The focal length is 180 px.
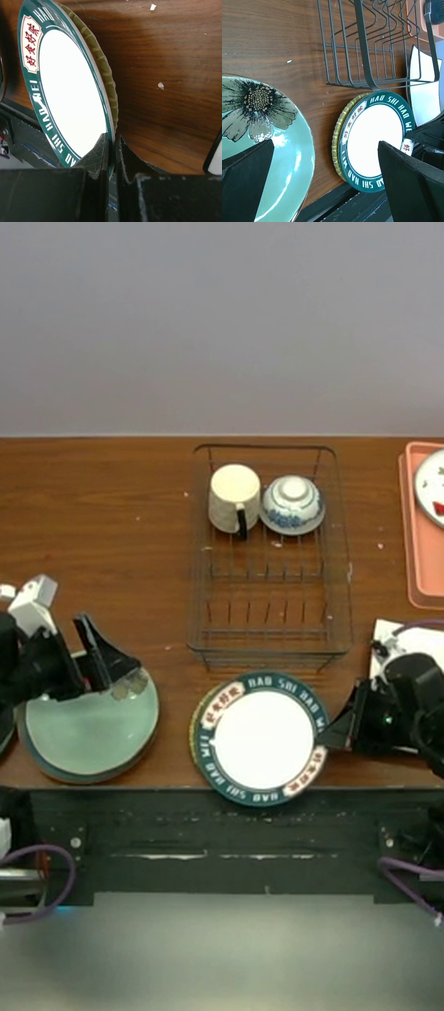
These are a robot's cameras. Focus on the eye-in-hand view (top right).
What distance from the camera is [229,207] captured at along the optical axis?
3.31 inches

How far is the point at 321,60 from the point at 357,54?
0.098 m

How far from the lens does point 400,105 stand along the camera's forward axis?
0.374m

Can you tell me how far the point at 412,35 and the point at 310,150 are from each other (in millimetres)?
489

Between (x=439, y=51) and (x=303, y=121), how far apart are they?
2.383ft

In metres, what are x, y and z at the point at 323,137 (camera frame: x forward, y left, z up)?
(0.308, 0.017, -0.045)

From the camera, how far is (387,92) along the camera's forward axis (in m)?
0.343

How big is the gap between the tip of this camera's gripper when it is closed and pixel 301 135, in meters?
0.101

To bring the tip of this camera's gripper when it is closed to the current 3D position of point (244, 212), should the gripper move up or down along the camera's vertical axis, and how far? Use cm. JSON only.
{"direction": "down", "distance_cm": 3.1}

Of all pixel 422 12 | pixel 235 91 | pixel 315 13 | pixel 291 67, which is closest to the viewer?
pixel 235 91

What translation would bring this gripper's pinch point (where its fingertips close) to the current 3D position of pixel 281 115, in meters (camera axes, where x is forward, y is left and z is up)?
(0.079, 0.058, 0.019)

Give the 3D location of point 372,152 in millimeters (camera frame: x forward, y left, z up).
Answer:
(365, -81, -85)

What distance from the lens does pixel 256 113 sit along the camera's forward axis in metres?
0.211

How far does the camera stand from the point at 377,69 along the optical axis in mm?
415

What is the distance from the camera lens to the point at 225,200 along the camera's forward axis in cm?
8.1

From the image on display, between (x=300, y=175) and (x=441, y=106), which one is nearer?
(x=300, y=175)

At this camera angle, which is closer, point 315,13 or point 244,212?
point 244,212

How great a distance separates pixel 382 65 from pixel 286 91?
266mm

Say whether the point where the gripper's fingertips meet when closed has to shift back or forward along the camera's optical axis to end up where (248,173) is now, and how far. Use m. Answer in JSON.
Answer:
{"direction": "back", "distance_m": 0.046}

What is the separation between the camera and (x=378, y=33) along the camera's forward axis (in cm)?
42.7

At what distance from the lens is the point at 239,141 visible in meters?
0.201

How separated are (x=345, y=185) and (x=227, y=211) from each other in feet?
0.947

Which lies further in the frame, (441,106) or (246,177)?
(441,106)

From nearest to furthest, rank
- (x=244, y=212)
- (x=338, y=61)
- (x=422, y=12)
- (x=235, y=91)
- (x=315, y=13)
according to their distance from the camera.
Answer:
(x=244, y=212) < (x=235, y=91) < (x=315, y=13) < (x=338, y=61) < (x=422, y=12)

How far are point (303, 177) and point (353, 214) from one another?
180 millimetres

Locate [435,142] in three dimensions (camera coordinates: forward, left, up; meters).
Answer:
(0.374, -0.216, -0.066)

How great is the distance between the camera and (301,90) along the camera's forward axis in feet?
0.924
